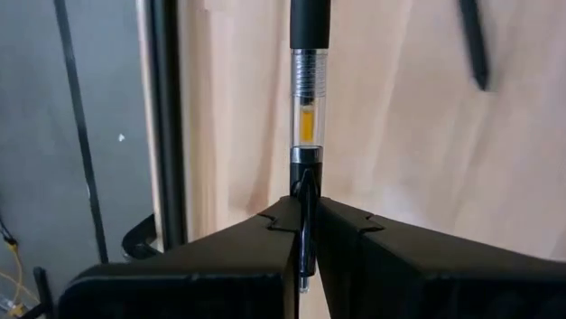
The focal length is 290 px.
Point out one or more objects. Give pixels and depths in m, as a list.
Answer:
- black grip [310, 23]: 0.088 m

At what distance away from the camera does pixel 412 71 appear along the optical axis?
7.97 inches

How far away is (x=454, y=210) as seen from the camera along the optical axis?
0.734 ft

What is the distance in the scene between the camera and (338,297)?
0.077 meters

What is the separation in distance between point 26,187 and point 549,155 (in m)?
2.758

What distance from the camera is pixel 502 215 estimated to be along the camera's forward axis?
0.700 ft

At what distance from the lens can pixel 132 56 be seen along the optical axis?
1.451m

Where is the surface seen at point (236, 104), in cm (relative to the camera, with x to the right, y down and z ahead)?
(-4.1, -4.8, 25.8)

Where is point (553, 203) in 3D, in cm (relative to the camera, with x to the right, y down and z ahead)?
(18.7, 3.1, 19.9)

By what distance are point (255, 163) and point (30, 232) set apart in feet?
9.321

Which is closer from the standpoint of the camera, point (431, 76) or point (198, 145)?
point (431, 76)

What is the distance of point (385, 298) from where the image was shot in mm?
51

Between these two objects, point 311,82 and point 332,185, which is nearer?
point 311,82

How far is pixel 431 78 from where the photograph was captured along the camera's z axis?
0.200m

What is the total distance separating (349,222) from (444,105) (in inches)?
6.82

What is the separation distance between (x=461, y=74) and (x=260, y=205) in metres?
0.198

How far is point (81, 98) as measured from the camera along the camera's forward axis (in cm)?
162.4
